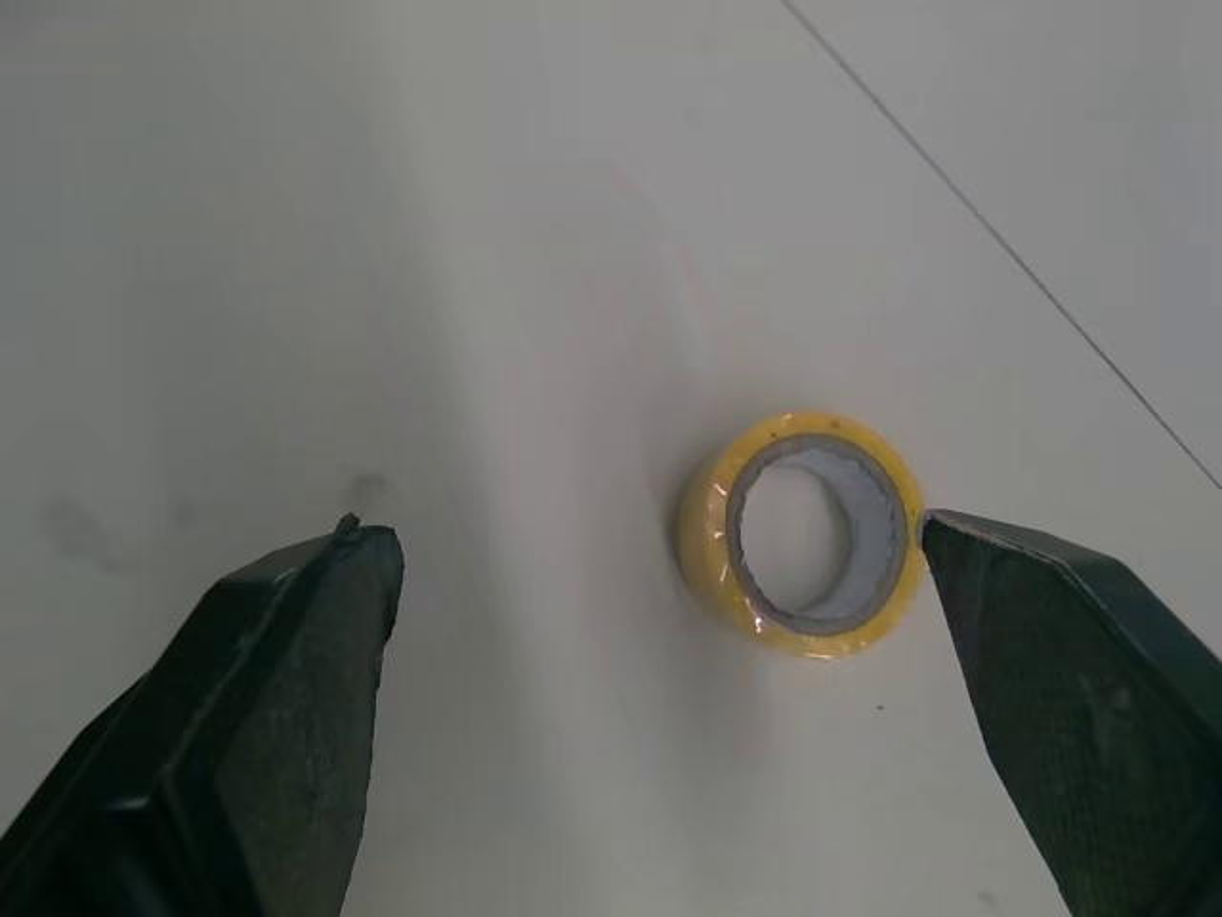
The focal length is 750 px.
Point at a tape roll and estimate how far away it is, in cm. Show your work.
Location: (863, 472)
Edges: (800, 413), (800, 652)
Apparent size = 652 - 413 = 239 px
Physical size ≈ 4.1 cm
Depth = focal length · physical size / apparent size = 750 · 4.1 / 239 = 12.9 cm
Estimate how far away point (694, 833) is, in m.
0.13
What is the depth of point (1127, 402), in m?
0.17
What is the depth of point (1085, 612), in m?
0.07
